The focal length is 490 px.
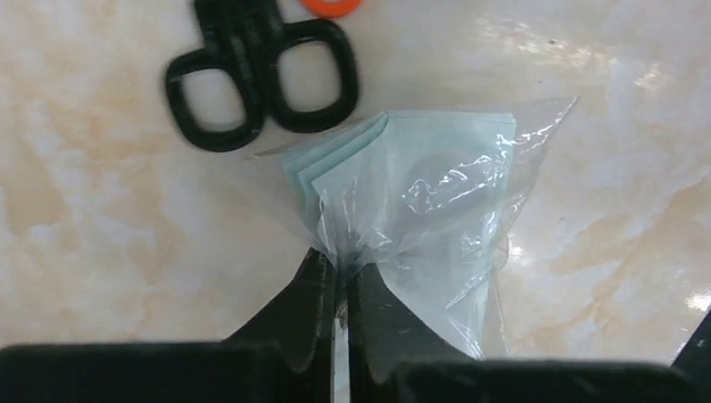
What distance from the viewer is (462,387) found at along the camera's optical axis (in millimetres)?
32

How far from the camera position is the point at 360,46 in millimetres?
145

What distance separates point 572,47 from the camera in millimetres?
140

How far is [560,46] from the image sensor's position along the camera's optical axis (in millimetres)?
140

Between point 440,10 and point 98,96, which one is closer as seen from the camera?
point 440,10

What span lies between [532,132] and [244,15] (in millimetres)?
93

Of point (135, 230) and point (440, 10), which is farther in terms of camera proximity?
point (135, 230)

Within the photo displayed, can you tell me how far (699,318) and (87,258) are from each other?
8.76 inches

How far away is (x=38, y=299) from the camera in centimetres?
19.9

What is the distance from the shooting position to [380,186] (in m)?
0.143

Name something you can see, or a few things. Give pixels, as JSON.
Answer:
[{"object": "clear pouch", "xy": [420, 189]}]

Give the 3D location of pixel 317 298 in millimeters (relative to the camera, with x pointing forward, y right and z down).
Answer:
(99, -8, 20)

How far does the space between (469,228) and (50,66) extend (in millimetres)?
146

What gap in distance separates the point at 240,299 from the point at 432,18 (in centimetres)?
12.1

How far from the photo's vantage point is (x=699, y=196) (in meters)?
0.152

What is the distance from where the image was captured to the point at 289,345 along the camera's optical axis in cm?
7.5

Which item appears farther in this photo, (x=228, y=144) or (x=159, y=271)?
(x=159, y=271)

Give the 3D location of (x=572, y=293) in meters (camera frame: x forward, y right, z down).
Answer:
(0.170, 0.074, 0.031)
